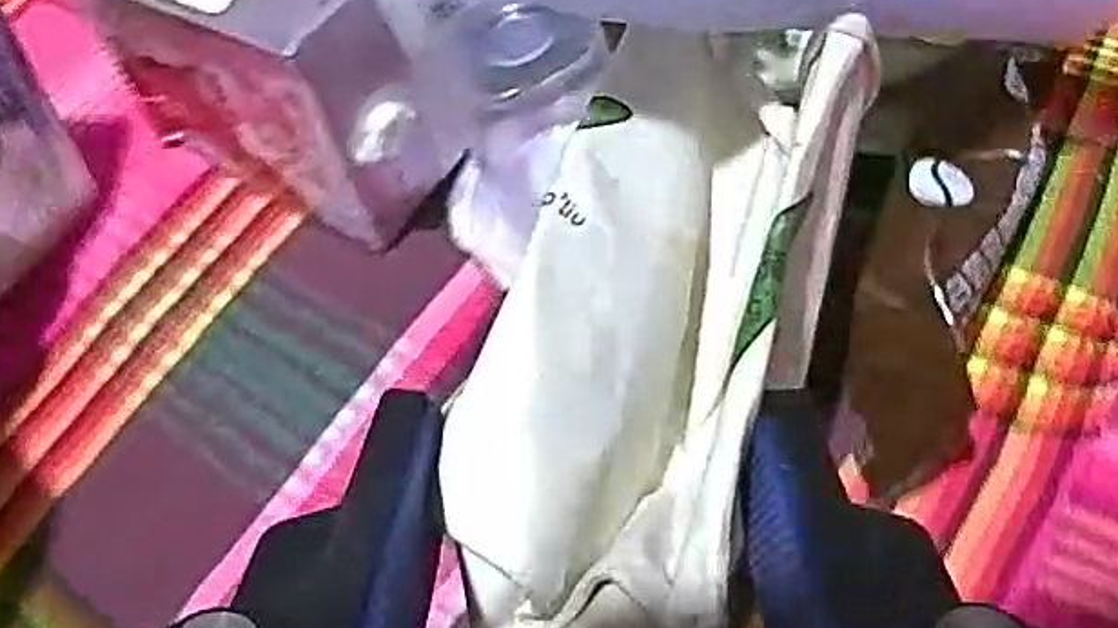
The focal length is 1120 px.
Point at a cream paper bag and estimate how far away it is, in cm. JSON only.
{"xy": [665, 293], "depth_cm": 12.2}
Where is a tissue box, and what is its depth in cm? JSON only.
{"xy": [273, 22], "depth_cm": 17.4}
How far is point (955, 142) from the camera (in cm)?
17.5
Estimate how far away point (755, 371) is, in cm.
11.7
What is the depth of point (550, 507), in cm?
10.2
